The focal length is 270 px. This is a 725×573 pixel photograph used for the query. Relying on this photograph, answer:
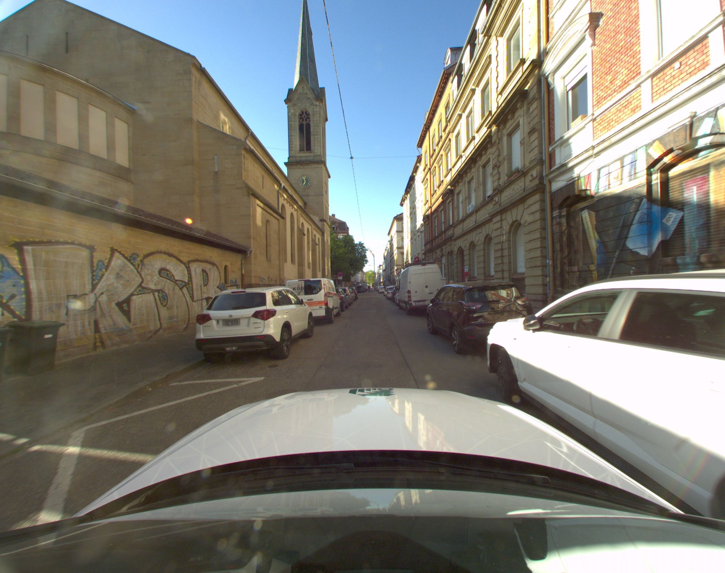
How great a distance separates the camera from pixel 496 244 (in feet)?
40.1

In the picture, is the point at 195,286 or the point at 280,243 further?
the point at 280,243

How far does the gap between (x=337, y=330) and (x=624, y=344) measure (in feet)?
27.4

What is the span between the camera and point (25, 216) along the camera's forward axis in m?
5.14

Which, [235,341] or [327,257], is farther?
[327,257]

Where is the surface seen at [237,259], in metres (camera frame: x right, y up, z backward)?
(-6.39, 1.24, -13.36)

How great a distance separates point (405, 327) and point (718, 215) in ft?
24.9

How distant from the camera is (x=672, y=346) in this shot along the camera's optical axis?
1.65 m

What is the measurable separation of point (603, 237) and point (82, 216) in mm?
12424

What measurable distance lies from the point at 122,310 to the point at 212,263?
4.31m

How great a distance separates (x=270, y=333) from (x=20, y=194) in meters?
5.34

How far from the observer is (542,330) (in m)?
2.81

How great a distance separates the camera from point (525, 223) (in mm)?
9957

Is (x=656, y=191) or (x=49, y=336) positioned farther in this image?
(x=656, y=191)

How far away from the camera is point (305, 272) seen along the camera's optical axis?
83.1 ft

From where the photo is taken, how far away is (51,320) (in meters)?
5.18

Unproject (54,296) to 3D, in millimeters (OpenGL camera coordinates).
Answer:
(-6445, -249, -5594)

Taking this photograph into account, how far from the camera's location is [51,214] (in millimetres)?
5547

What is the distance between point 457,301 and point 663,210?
4562 mm

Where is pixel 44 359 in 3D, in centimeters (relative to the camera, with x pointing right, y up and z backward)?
(-592, -136, -497)

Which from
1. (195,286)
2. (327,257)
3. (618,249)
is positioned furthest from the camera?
(327,257)

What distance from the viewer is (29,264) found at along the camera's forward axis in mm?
5165

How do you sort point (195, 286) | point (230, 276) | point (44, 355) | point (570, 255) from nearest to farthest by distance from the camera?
1. point (44, 355)
2. point (570, 255)
3. point (195, 286)
4. point (230, 276)
